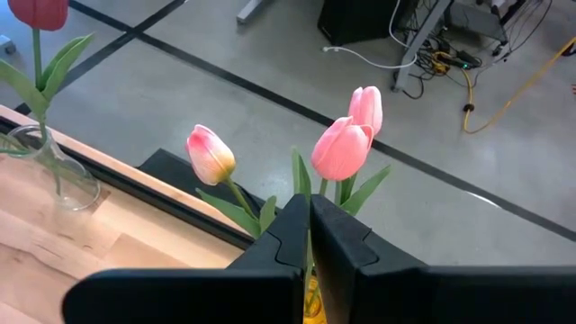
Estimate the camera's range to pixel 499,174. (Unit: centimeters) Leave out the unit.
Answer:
182
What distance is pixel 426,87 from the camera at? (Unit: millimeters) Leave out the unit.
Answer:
2136
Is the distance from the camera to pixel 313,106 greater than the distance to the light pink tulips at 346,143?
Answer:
yes
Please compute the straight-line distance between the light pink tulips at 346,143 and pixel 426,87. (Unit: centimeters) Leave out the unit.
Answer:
225
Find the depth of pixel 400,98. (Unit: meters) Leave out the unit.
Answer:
2.02
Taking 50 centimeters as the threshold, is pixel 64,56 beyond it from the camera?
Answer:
no
